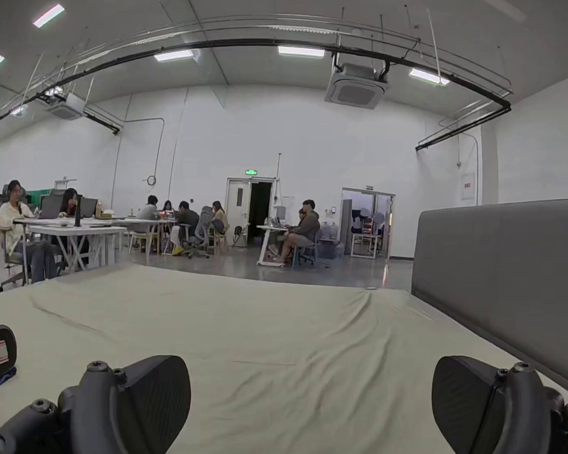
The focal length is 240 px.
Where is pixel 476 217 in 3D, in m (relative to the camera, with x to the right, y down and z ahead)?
(0.793, -0.055, 0.801)

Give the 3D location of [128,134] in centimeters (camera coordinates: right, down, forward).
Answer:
(-568.9, -339.7, 739.8)

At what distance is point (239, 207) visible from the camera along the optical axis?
24.296 ft

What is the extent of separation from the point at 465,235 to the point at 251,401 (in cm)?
103.3

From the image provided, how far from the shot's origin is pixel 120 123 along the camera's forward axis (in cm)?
740.4

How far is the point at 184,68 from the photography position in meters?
6.206

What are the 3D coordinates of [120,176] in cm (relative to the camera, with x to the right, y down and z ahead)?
(-584.7, -184.5, 741.1)

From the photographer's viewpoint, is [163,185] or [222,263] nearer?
[222,263]

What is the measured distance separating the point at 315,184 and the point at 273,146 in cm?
175.4

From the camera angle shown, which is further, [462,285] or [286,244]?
[286,244]

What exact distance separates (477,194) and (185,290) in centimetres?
820.4

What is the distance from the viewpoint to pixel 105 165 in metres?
7.432

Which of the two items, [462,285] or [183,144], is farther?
[183,144]

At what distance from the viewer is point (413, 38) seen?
141.76 inches

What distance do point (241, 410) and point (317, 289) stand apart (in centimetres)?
101.0

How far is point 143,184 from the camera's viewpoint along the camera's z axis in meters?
7.369

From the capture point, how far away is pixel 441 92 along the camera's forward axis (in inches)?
224.16

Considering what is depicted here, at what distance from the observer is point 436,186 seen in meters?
7.053

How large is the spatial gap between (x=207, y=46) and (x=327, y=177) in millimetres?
4993

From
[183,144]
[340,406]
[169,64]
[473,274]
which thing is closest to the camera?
[340,406]

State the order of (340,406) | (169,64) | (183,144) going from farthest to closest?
(183,144) → (169,64) → (340,406)

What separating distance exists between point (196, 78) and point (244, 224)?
16.810 ft

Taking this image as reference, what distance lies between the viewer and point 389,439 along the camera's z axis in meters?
0.283
